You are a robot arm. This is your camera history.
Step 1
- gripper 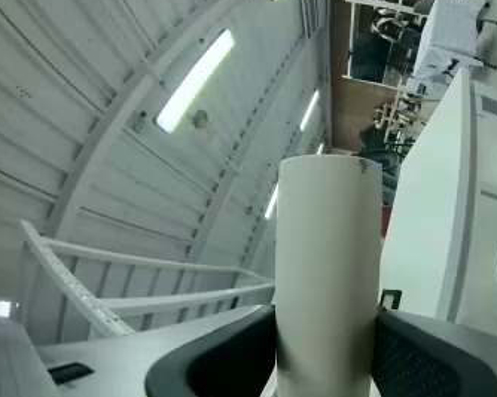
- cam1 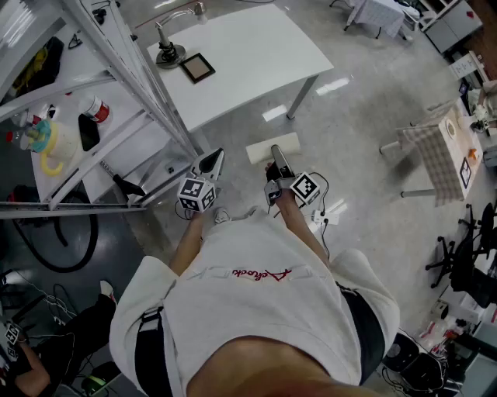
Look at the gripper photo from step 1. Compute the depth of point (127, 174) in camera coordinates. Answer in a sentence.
Its depth is about 207 cm.
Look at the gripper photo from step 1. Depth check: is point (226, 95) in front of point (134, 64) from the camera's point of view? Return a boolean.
False
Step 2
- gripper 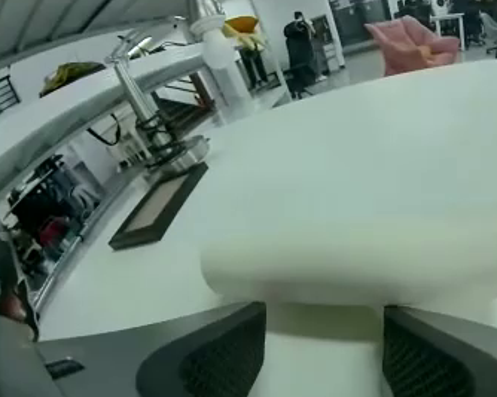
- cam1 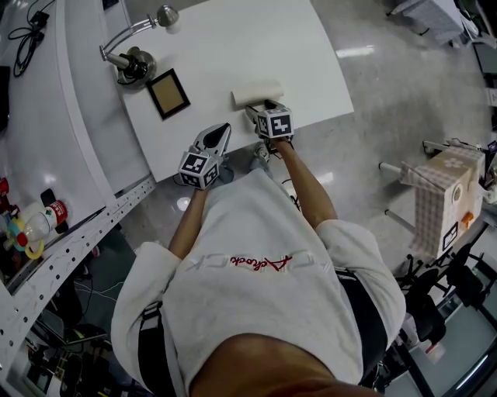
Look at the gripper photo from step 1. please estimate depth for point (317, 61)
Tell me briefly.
Roughly 437 cm.
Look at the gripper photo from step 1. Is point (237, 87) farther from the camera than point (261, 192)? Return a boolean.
False
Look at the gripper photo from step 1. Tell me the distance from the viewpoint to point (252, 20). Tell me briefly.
Close to 263 cm.
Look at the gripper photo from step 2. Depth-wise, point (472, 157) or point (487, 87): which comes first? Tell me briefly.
Point (472, 157), I think.
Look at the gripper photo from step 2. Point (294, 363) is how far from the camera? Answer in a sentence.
I'd say 10 cm.
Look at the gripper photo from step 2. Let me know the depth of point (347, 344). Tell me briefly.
Estimated at 9 cm.
